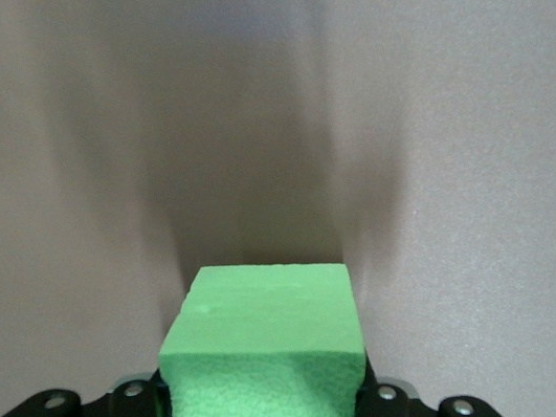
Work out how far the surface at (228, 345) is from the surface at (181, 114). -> About 9.3 cm, straight-line.
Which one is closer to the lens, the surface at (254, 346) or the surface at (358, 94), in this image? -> The surface at (254, 346) is closer to the camera.
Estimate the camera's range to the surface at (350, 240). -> The surface at (350, 240) sits about 16.5 cm away.
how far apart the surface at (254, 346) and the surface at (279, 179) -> About 7.0 cm apart.
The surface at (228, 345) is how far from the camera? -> Somewhere near 11.7 cm.
